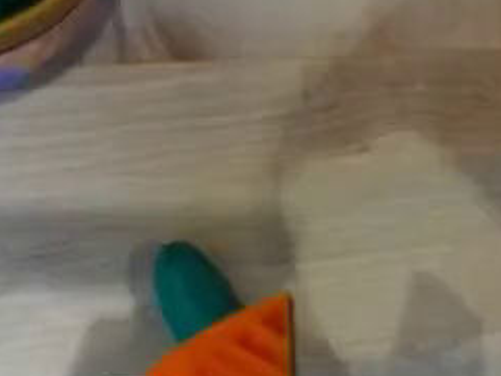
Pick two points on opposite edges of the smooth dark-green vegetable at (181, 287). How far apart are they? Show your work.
Physical span ≈ 2.8 cm
Opposite edges: (156, 303), (216, 267)
Apparent span = √((216 - 156)² + (303 - 267)²) = 70 px
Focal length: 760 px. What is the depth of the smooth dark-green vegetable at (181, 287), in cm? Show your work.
Distance = focal length × physical span / apparent span = 760 × 2.8 / 70 = 30.4 cm
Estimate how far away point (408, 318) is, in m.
0.354
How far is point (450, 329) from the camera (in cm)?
36.1
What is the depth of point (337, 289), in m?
0.345
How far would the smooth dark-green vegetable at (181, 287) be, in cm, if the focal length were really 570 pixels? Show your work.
Distance = focal length × physical span / apparent span = 570 × 2.8 / 70 = 22.8 cm
